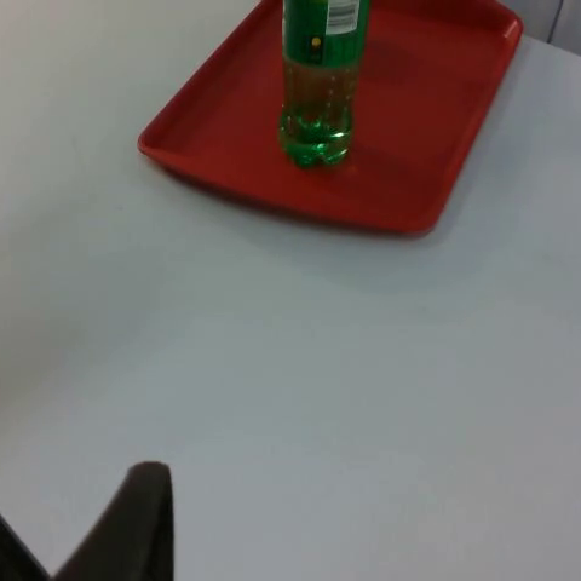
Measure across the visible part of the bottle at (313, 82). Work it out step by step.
Actual size ≈ 5.4 cm
Edges: (284, 81), (355, 84)
Apparent size = √((355 − 284)² + (84 − 81)²) = 71 px
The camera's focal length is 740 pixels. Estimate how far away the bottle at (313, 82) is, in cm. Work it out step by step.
Depth = focal length × actual size / apparent size = 740 × 5.4 / 71 = 56.3 cm
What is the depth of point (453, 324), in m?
0.493
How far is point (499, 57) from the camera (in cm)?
69.7
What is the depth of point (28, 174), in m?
0.629
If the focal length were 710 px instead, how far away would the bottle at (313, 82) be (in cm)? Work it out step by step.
Depth = focal length × actual size / apparent size = 710 × 5.4 / 71 = 54.0 cm
